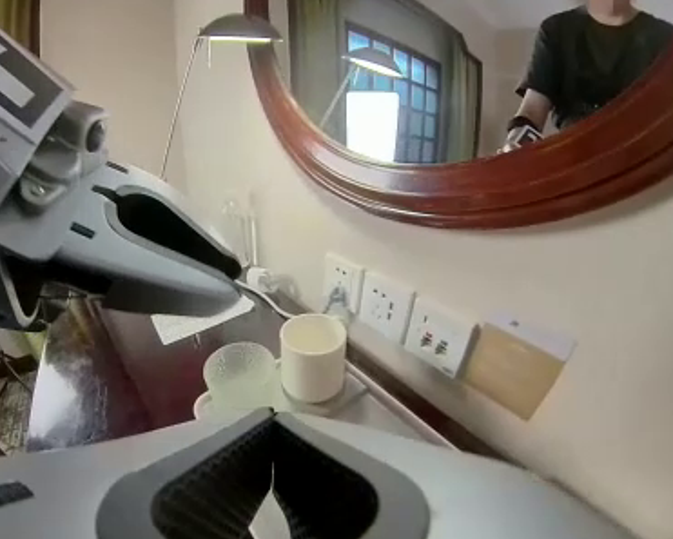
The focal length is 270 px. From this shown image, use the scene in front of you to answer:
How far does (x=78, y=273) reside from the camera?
0.269 feet

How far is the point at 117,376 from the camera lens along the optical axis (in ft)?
1.137

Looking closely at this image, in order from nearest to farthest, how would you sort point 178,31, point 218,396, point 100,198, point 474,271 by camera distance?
point 100,198 < point 218,396 < point 474,271 < point 178,31

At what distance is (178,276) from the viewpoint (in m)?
0.116

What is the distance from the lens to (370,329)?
47.2 cm

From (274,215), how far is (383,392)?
447 millimetres

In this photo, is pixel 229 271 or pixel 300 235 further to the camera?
pixel 300 235

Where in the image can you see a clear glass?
(236,380)

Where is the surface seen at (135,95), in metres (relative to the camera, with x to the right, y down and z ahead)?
(-0.817, -0.764, 0.840)

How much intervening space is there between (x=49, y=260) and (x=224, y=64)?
2.741ft

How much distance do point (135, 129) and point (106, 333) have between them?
0.954m

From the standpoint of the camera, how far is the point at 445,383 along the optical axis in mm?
377

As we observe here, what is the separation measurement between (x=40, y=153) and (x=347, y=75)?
0.403 metres

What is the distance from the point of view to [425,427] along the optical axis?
1.045 ft

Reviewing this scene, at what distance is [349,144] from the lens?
0.394 m

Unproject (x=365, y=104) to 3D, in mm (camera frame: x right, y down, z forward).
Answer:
(48, -229, 355)

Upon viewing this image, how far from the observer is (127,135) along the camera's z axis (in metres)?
0.874

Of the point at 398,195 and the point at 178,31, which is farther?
the point at 178,31
